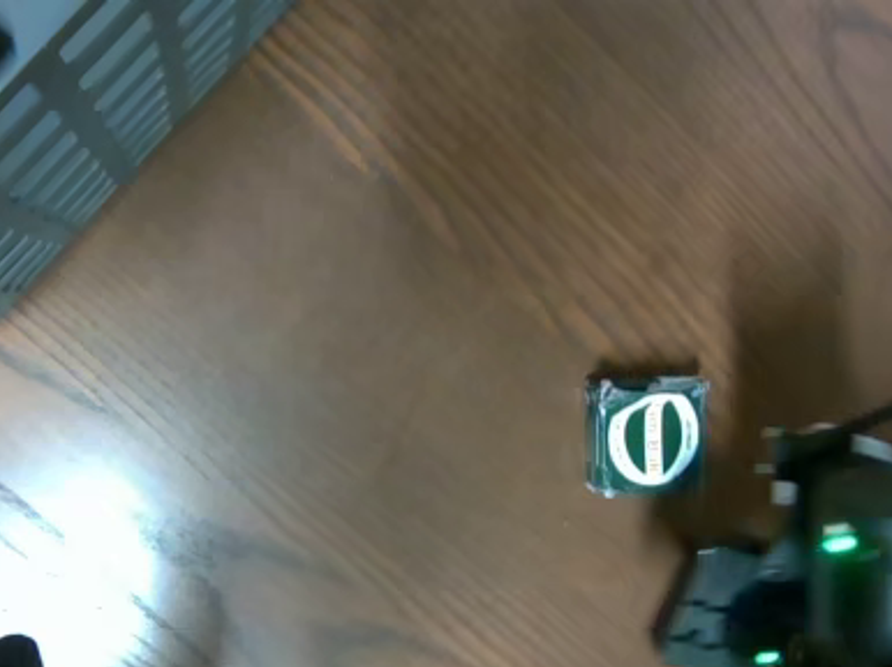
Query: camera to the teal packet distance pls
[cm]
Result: 41.3 cm
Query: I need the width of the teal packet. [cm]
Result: 6.4 cm
